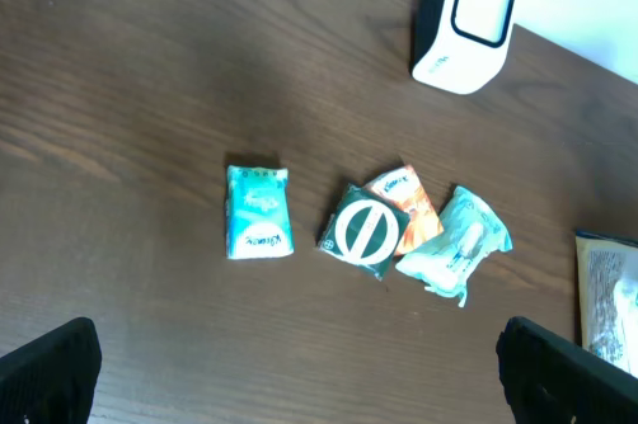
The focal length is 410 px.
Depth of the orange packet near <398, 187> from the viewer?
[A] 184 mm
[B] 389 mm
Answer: B
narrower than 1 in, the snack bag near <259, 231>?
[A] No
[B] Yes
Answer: A
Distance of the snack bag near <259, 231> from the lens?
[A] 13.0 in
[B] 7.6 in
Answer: A
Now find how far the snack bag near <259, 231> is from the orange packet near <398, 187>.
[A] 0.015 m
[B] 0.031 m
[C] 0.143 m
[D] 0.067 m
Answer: C
